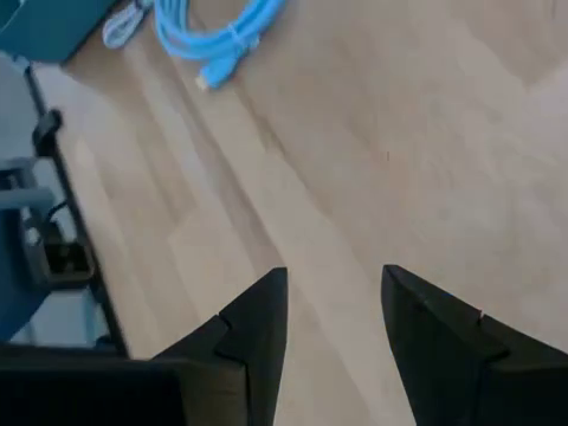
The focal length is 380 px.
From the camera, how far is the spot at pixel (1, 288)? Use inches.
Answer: It's about 42.6 inches away.
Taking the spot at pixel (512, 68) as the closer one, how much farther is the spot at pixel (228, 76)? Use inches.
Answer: The spot at pixel (228, 76) is 4.5 inches farther back.
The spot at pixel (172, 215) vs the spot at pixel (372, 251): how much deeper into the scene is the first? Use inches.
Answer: Around 3.9 inches deeper.
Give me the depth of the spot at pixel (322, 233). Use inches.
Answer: Looks like 10.6 inches.
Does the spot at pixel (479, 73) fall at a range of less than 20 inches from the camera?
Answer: Yes.
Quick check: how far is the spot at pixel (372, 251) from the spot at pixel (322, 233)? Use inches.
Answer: I get 1.5 inches.
